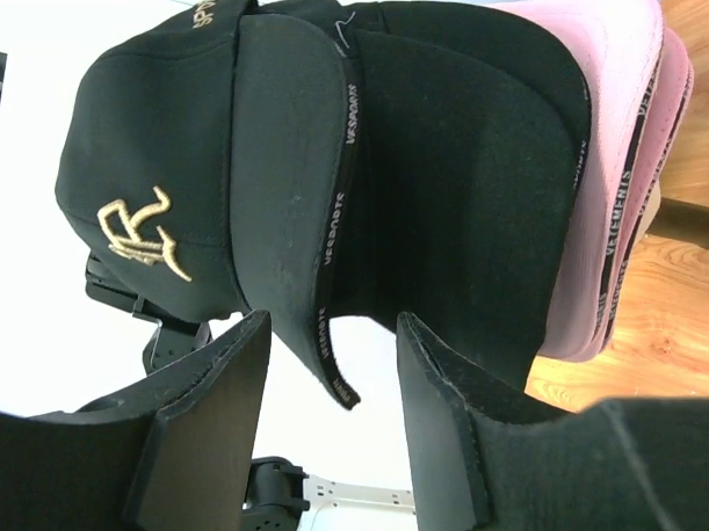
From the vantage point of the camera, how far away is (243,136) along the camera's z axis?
0.607ft

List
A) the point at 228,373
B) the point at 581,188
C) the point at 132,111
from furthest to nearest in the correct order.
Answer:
the point at 132,111
the point at 581,188
the point at 228,373

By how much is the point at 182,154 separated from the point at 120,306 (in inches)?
11.92

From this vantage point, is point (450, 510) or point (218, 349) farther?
point (218, 349)

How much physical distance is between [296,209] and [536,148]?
85 mm

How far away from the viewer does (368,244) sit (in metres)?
0.195

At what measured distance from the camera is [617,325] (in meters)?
0.560

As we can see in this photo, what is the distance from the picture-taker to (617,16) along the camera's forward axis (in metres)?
0.144

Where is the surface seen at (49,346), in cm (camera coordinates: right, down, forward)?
(-54.6, 14.4, 79.6)

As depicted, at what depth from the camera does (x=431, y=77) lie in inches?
6.53

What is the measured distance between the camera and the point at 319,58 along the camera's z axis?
15.5 cm

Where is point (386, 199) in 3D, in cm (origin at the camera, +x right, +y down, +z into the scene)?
(1.3, -2.7, 18.6)

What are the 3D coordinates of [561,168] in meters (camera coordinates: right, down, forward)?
(0.068, -0.032, 0.148)

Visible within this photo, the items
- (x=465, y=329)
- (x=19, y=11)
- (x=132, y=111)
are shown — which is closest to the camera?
(x=465, y=329)

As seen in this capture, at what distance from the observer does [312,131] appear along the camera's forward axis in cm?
15.6

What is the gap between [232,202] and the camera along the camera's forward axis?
0.194m

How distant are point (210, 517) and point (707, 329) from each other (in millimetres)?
522

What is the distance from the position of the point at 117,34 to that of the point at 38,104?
0.186m

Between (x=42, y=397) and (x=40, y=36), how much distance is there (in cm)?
63.5

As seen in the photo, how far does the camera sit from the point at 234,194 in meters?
0.192

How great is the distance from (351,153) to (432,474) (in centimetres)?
9.9
